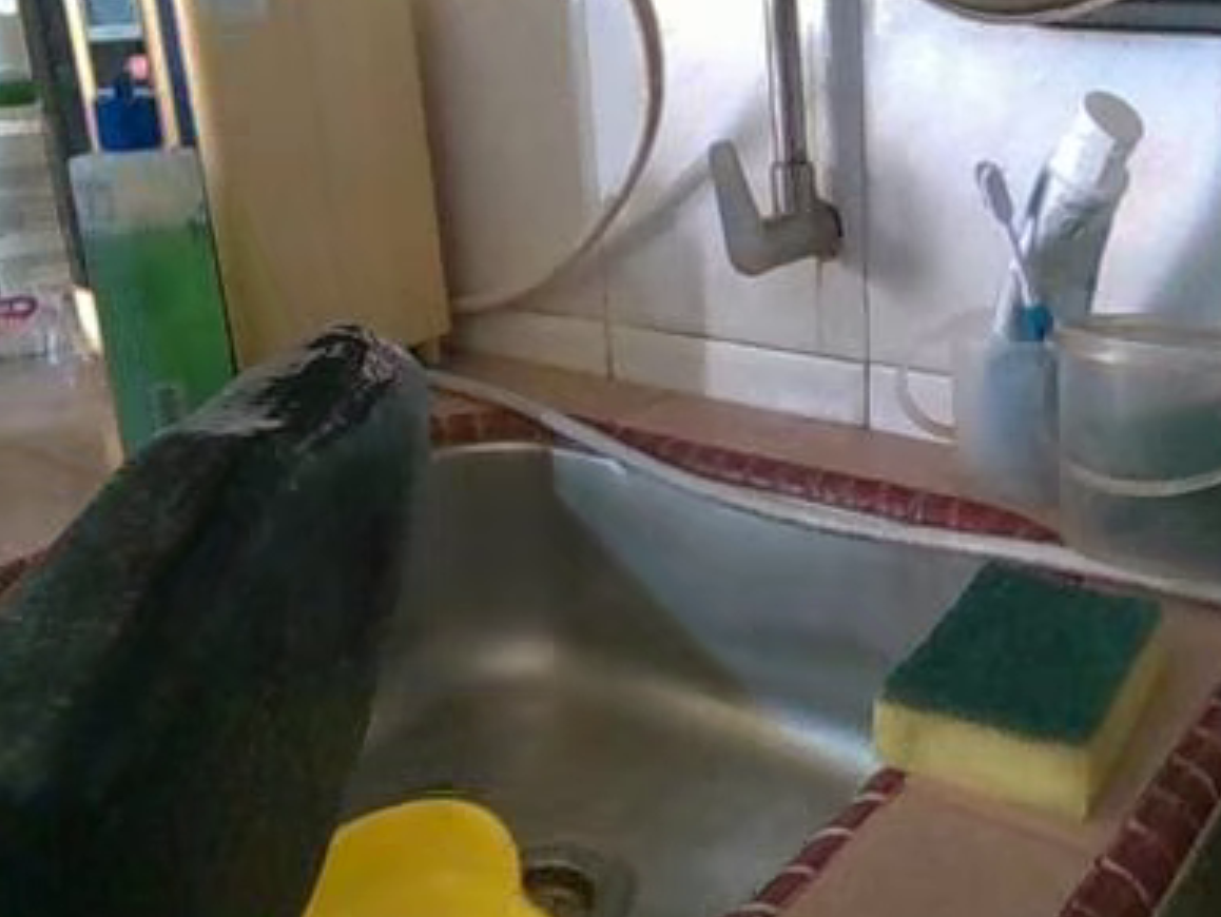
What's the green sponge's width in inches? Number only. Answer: 2.8
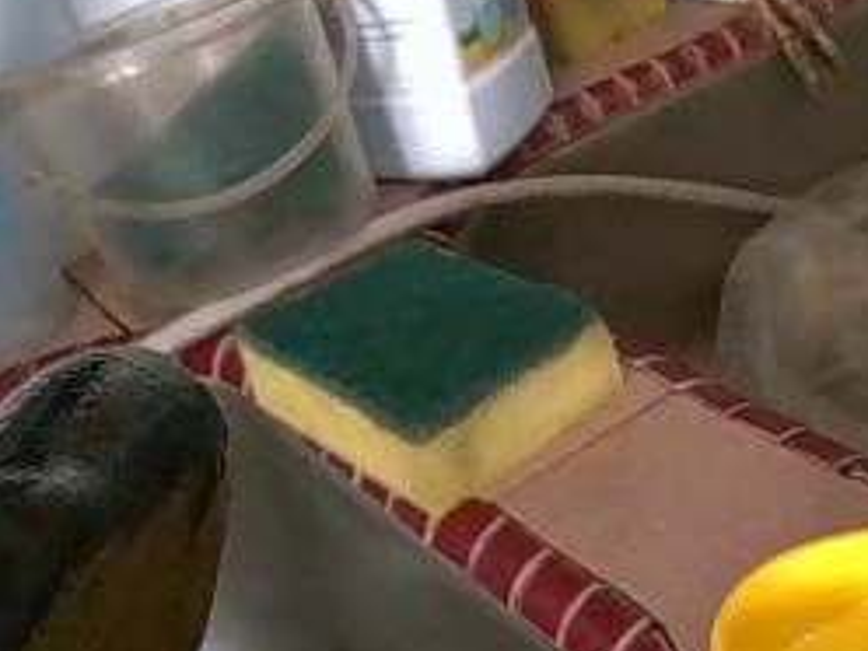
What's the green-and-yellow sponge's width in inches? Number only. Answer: 3.3
